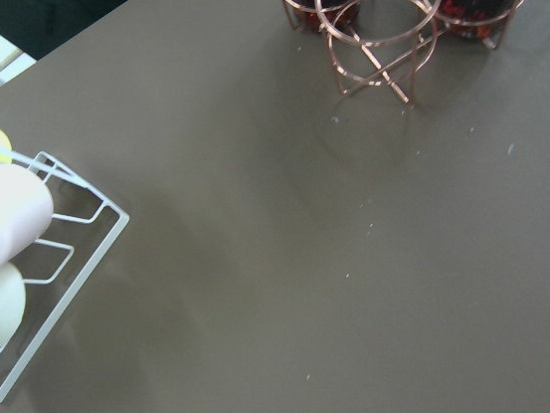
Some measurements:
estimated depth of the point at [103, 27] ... 53 centimetres.
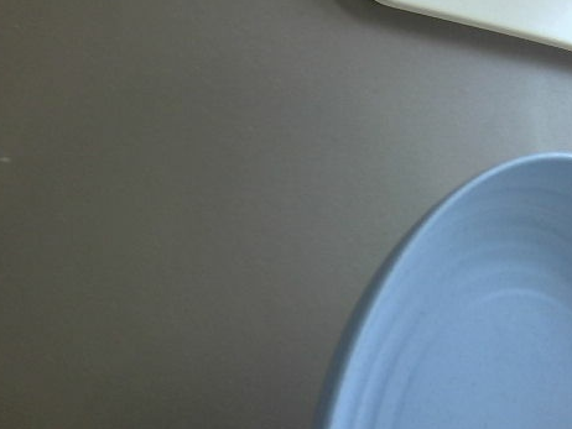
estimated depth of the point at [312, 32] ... 28 centimetres.
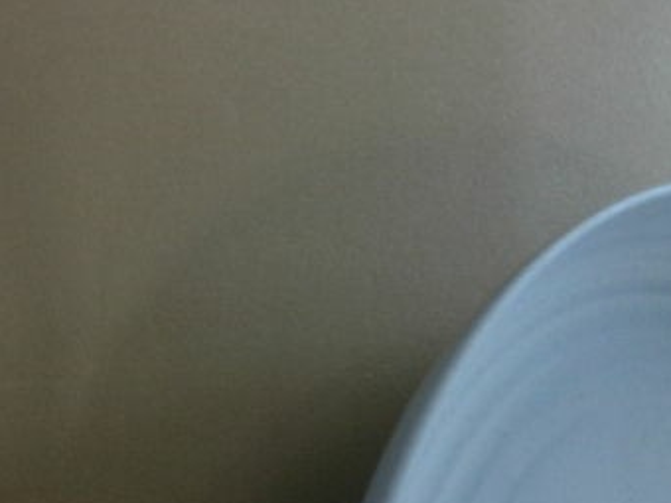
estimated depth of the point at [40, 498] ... 17 centimetres.
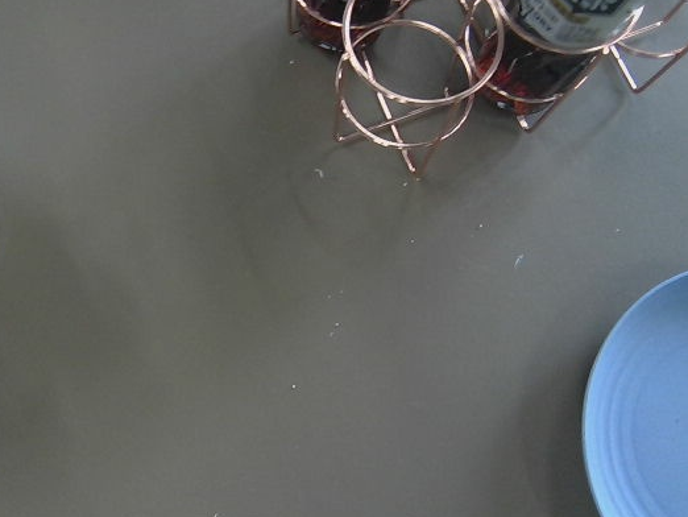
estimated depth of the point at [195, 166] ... 43 centimetres.
